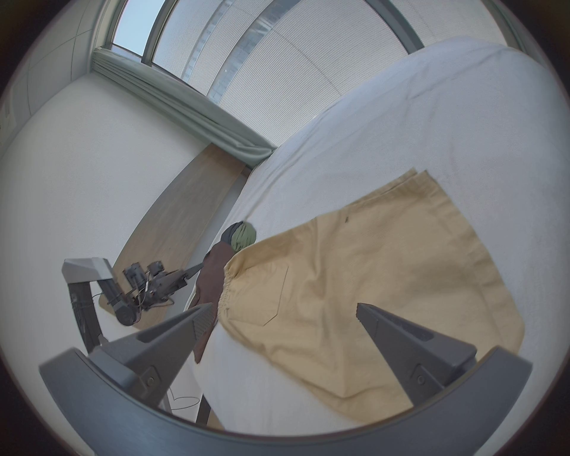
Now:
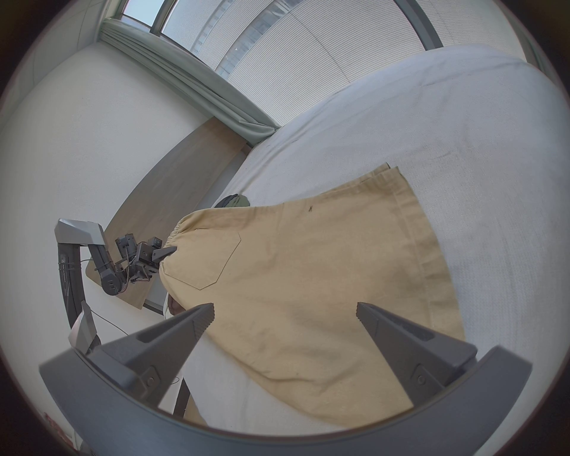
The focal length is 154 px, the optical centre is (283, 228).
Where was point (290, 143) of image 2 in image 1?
[288, 167]
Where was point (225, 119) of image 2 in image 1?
[223, 144]
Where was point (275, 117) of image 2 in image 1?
[270, 138]
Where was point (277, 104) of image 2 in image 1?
[271, 125]
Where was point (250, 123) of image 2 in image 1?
[247, 147]
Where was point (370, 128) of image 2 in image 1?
[363, 151]
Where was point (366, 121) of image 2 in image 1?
[359, 144]
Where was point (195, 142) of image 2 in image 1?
[196, 169]
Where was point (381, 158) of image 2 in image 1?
[376, 187]
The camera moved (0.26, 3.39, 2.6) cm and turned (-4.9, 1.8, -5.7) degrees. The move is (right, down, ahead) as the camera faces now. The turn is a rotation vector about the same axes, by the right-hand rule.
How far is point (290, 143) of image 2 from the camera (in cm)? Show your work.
In image 1: (288, 167)
Lens distortion: too large to triangulate
Depth ≈ 57.8 cm
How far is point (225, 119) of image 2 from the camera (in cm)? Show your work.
In image 1: (223, 144)
Lens distortion: too large to triangulate
Depth ≈ 101.5 cm
